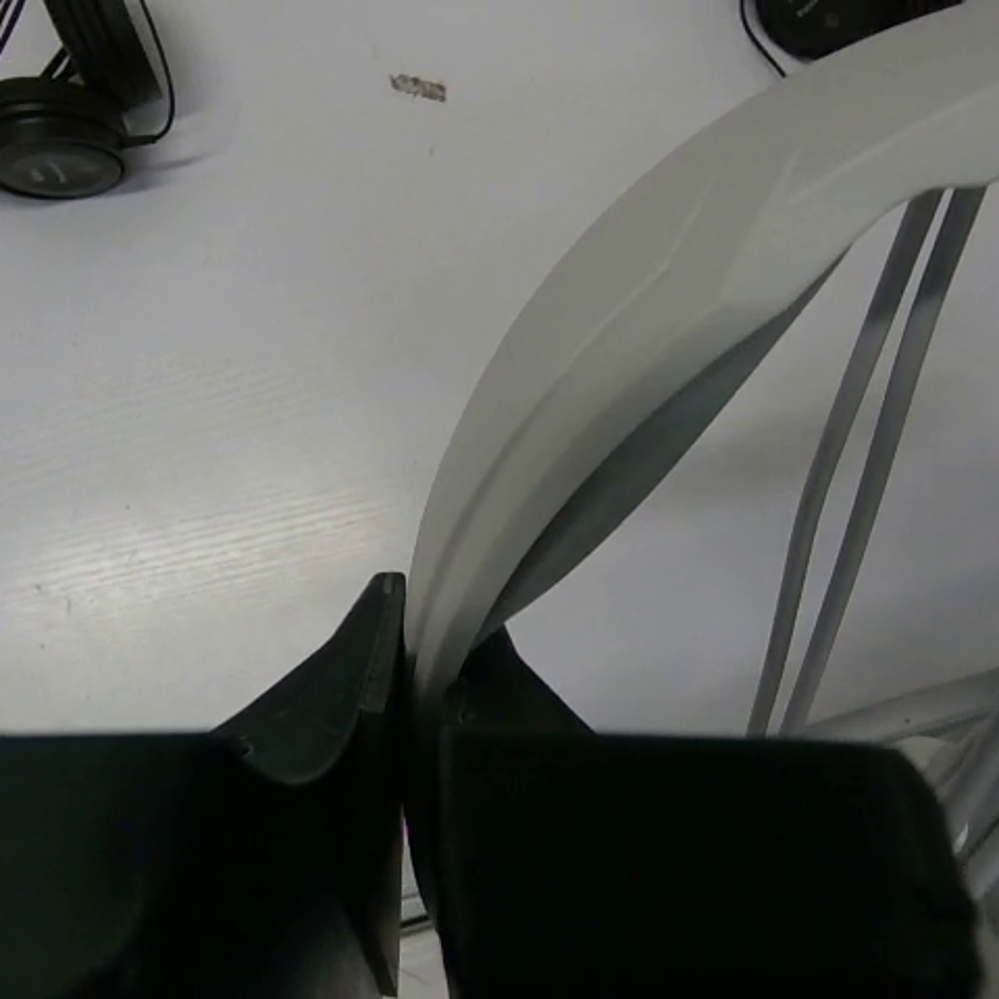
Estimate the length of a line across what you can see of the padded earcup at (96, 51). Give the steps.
Real span ≈ 3.3 cm
Edges: (73, 61), (138, 34)
Span in pixels = √((138 - 73)² + (61 - 34)²) = 70 px
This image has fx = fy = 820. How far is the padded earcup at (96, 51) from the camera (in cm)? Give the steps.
Distance from the camera = focal length · real span / span in pixels = 820 · 3.3 / 70 = 38.7 cm
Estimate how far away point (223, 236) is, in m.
0.43
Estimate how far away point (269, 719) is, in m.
0.08
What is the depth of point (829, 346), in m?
0.45
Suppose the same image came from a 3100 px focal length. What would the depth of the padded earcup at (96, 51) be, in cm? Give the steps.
Distance from the camera = focal length · real span / span in pixels = 3100 · 3.3 / 70 = 146.1 cm
